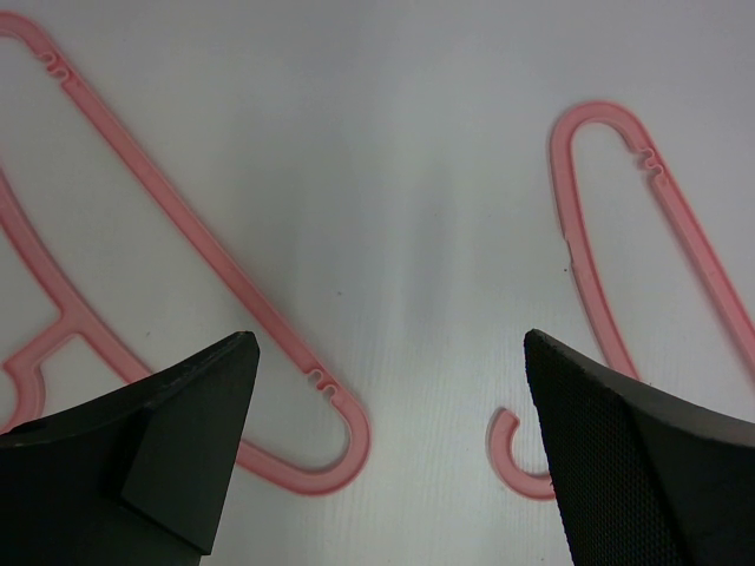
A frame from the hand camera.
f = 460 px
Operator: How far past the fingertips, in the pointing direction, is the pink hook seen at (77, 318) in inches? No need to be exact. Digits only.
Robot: 4
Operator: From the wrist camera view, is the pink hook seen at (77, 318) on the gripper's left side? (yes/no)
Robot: Yes
